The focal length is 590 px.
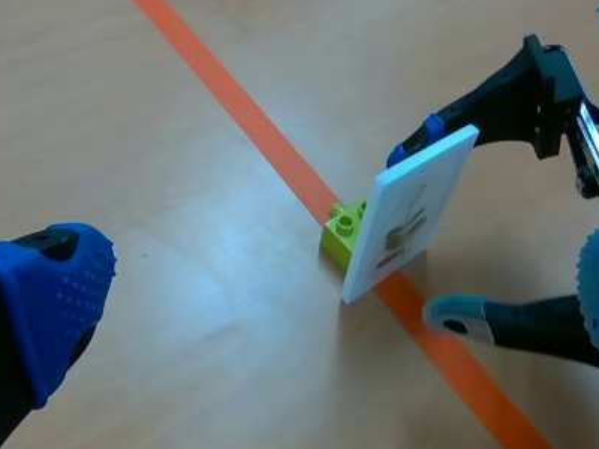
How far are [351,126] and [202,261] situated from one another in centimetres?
12.7

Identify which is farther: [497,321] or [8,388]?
[497,321]

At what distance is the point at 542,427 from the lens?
0.273 meters

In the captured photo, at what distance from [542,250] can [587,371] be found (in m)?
0.069

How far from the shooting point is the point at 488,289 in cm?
30.8

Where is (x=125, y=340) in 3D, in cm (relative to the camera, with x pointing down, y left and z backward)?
(5.3, 8.0, -26.9)

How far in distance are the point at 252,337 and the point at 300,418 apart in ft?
0.142

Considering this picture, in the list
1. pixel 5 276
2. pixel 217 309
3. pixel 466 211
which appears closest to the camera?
pixel 5 276

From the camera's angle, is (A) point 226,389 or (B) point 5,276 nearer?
(B) point 5,276

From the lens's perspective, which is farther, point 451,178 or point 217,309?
point 217,309

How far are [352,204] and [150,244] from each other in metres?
0.110

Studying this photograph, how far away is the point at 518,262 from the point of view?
12.60 inches

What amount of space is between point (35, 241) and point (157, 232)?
0.207 m

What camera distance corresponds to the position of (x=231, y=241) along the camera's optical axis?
30.3 centimetres

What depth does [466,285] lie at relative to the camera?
0.308m

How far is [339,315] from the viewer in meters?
0.290

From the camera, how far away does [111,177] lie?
314mm

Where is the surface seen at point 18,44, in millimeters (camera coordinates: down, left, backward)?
(-110, 171, -356)

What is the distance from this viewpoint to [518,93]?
0.833 feet

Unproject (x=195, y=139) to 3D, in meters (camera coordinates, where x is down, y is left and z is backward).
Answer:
(-0.048, 0.059, -0.335)

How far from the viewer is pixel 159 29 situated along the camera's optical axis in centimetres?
37.9

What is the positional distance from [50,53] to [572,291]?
0.332 m

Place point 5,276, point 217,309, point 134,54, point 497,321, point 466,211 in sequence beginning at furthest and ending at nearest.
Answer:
point 134,54 → point 466,211 → point 217,309 → point 497,321 → point 5,276
